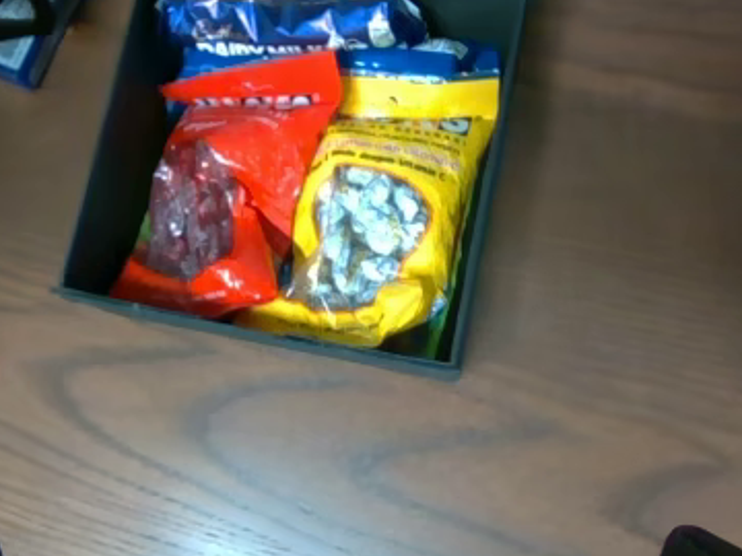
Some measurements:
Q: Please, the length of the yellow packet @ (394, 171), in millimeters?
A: 141 mm
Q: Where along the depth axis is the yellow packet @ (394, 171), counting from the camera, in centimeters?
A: 32.0 cm
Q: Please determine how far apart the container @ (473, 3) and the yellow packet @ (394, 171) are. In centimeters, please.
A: 8.8 cm
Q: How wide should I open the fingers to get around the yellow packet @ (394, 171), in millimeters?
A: 81 mm
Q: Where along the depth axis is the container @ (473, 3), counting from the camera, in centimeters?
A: 31.7 cm
